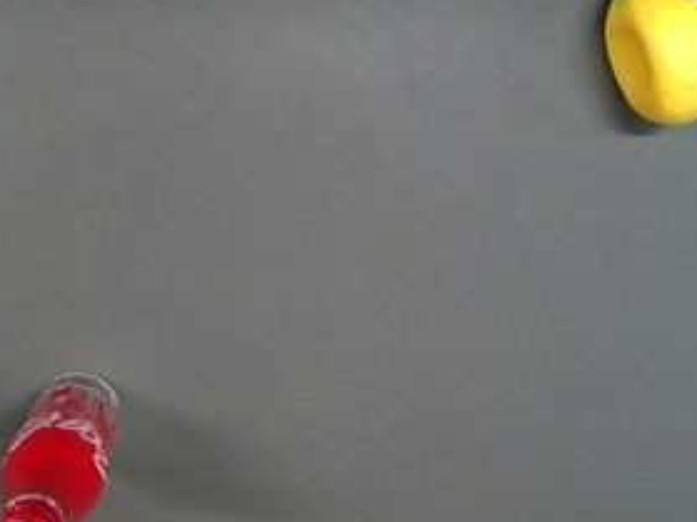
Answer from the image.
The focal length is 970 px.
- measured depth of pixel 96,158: 560 mm
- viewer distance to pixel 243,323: 588 mm
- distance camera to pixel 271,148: 577 mm
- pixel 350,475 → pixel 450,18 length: 285 mm
